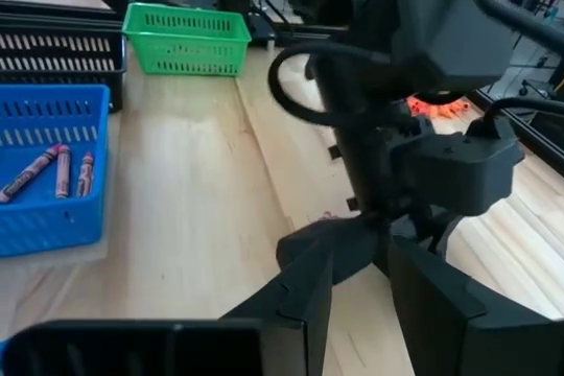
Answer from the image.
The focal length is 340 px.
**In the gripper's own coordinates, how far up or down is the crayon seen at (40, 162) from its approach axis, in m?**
0.023m down

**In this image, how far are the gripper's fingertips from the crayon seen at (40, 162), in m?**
0.318m

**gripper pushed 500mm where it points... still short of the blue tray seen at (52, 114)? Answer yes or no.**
No

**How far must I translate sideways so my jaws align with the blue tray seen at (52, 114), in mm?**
261mm left

